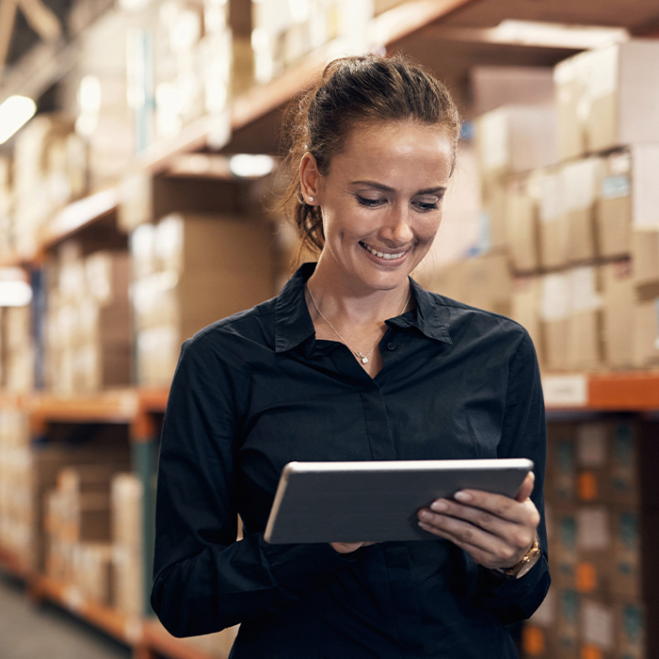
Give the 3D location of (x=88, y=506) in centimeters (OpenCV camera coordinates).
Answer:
(-125, 92, 439)

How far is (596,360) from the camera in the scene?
196cm

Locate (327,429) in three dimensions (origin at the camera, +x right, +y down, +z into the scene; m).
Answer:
(0.00, 0.14, 1.17)

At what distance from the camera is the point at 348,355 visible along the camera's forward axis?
3.88 ft

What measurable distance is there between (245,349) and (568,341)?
3.59ft

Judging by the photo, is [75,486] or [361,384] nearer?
[361,384]

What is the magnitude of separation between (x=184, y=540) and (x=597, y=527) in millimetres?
1522

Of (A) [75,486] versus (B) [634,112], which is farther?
(A) [75,486]

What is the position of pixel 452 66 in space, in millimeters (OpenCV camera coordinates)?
(361, -772, 2479)

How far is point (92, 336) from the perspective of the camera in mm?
4254

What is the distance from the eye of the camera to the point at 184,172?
365 cm

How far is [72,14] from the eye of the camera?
6.70 m

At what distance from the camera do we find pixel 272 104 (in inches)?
106

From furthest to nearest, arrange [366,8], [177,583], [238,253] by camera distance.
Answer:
[238,253] → [366,8] → [177,583]

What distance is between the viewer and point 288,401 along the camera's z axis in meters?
1.17

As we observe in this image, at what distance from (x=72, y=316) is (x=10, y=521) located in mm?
1772

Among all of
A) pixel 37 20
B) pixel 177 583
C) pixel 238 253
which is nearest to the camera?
pixel 177 583

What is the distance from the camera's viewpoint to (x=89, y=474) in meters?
4.48

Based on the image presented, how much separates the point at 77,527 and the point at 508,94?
313 centimetres

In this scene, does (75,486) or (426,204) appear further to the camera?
(75,486)

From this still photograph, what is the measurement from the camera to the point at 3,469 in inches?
221

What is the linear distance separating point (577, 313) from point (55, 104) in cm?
718

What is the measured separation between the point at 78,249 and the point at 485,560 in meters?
4.16
